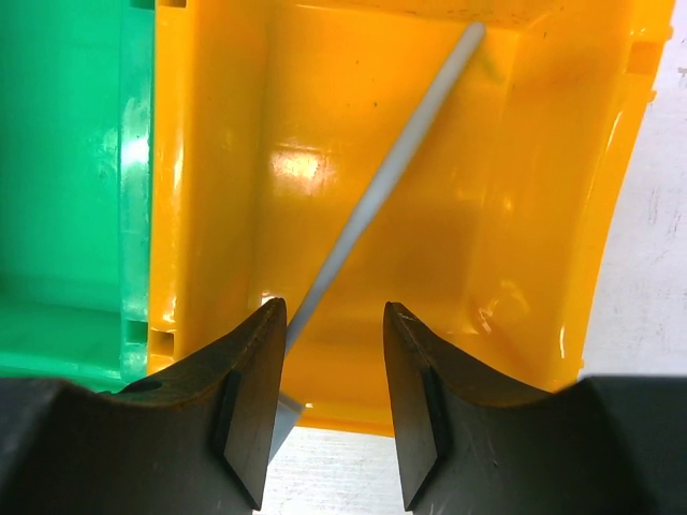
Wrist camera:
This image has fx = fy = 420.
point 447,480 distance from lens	6.7 centimeters
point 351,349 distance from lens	19.7 centimeters
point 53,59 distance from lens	17.7 centimeters
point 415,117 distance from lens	17.1 centimeters
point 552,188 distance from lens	12.3 centimeters
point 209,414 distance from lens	6.3 centimeters
